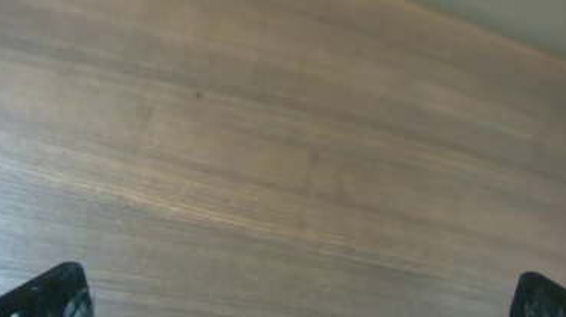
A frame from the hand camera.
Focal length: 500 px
The surface at <545, 54> is further than the surface at <302, 159> by how much? Answer: 211 millimeters
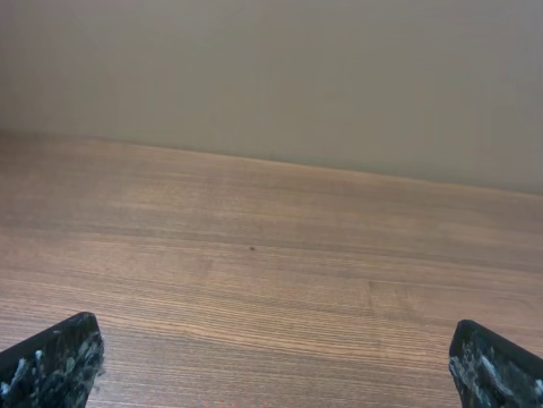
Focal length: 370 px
The surface at <68, 110> is further than the surface at <458, 213> by how much? Answer: 98 millimeters
